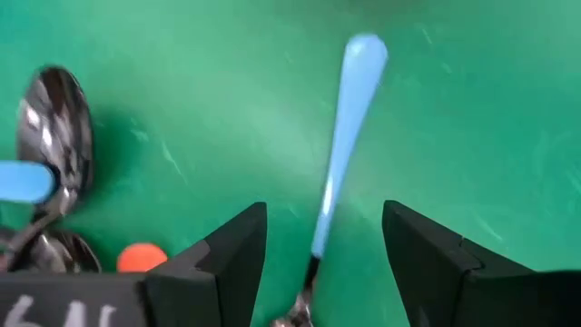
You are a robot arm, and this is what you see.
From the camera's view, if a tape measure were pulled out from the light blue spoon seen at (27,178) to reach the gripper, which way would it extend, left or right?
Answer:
Right
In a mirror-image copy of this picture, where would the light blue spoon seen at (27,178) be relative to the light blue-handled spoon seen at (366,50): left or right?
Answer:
Right
